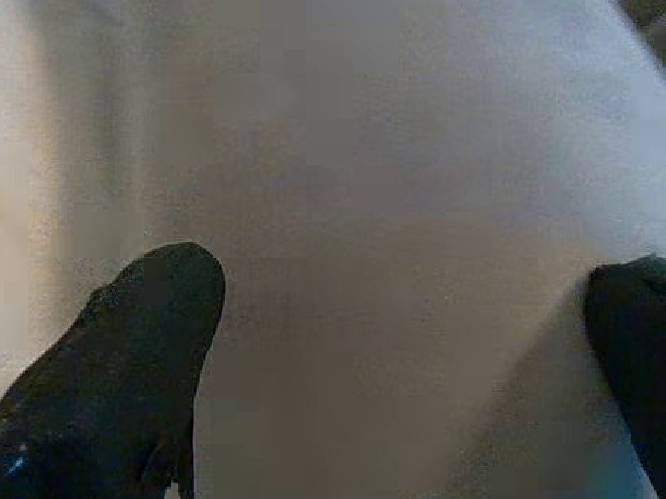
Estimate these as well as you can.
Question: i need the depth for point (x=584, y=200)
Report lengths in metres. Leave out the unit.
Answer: 0.103

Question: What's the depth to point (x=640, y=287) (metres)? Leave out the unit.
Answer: 0.085

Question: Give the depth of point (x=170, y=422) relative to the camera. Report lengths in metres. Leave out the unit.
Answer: 0.076

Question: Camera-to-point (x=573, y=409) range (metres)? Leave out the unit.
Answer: 0.090

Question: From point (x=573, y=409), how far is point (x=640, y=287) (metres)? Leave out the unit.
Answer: 0.021

